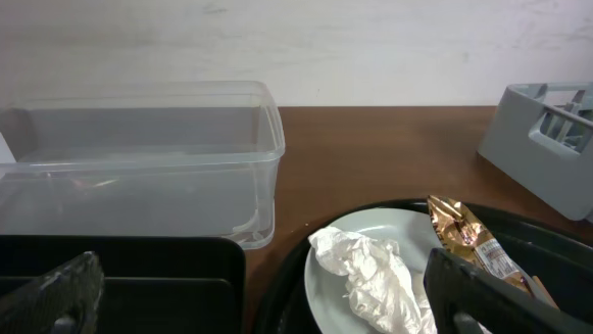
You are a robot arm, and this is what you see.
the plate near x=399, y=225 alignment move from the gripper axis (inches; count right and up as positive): [+5, -6]
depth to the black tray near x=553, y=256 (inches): 12
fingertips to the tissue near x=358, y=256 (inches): 8
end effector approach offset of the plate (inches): 8
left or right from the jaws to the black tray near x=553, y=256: right
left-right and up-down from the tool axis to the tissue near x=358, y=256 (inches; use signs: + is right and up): [+3, -5]
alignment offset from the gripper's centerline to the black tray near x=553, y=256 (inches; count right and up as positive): [+11, -6]
